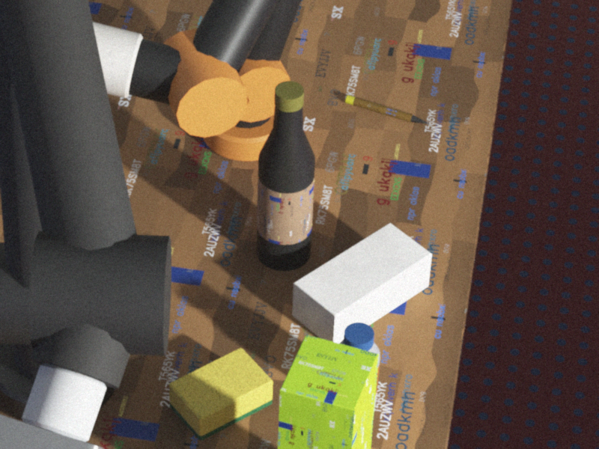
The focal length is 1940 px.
Tell me if the box at (362,283) is nearer to the camera than 0.8 m. Write 1 for yes and 0 for no. 0
The surface at (553,108) is how far from the camera in metres? 3.49 m
Tell me the distance from the viewpoint to the pen at (383,109). I need it in metres. 2.32 m
